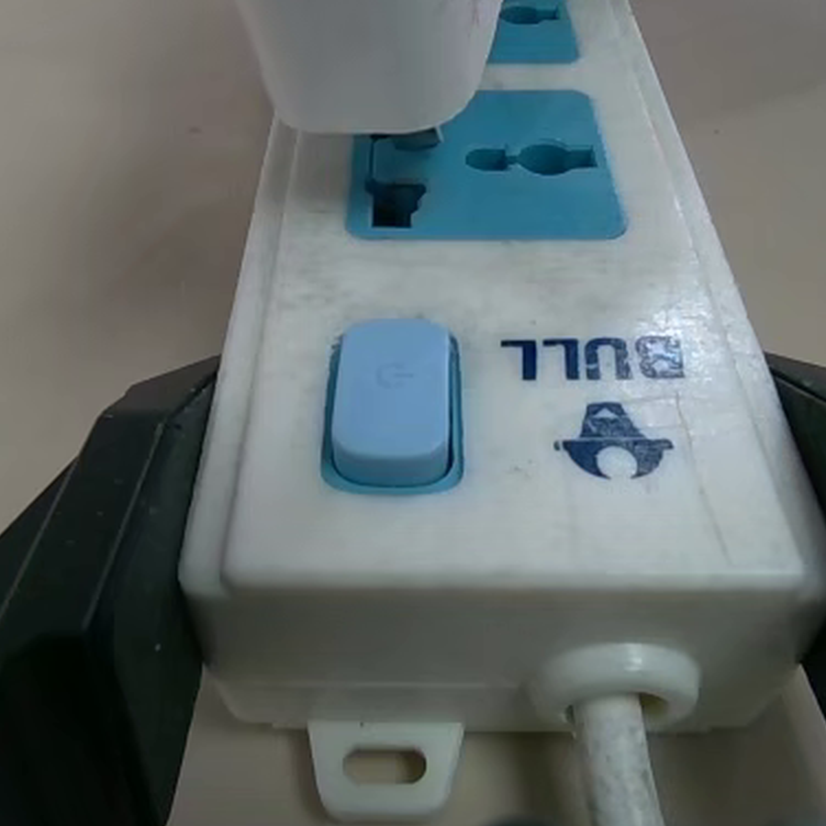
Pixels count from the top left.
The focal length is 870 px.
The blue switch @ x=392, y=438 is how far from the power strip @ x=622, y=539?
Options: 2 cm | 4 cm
2 cm
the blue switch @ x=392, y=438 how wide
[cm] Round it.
1 cm
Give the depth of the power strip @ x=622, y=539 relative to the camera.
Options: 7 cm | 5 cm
7 cm
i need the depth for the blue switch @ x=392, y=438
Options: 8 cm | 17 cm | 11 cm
8 cm
